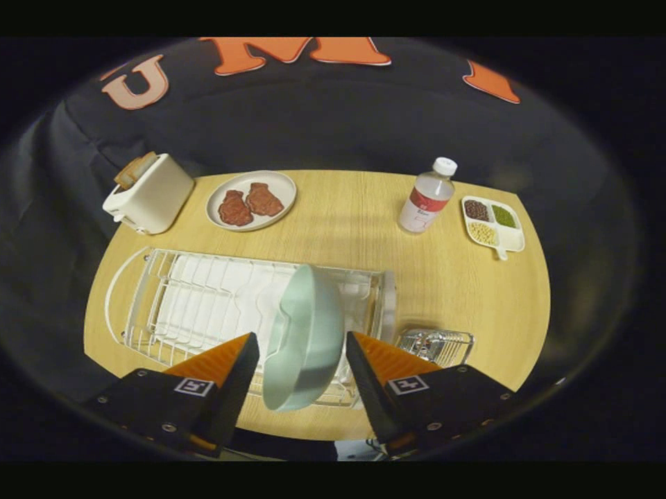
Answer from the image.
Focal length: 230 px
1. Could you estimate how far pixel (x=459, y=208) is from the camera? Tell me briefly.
From the viewpoint of this photo, pixel (x=459, y=208) is 43.6 centimetres away.
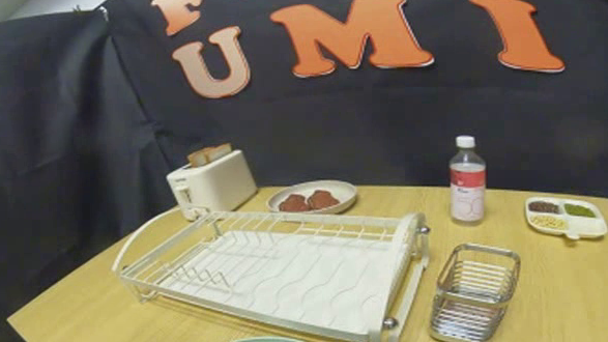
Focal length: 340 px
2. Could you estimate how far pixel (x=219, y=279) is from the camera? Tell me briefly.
From the viewpoint of this photo, pixel (x=219, y=279) is 51.8 centimetres away.
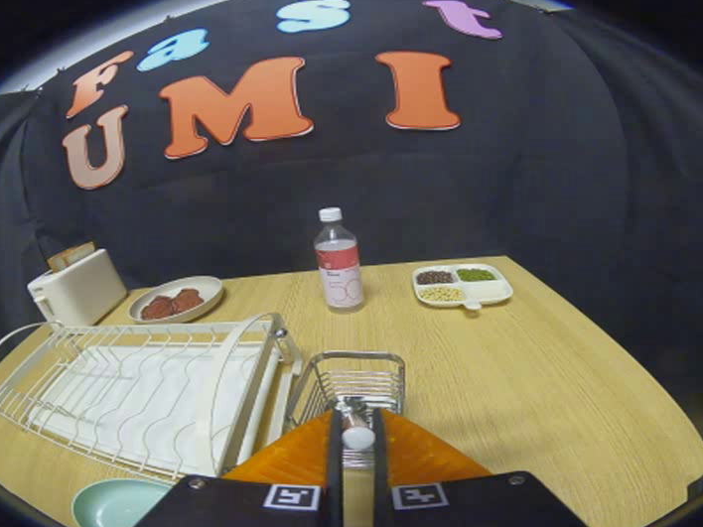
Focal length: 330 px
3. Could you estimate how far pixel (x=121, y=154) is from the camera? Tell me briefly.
From the viewpoint of this photo, pixel (x=121, y=154) is 61.4 centimetres away.
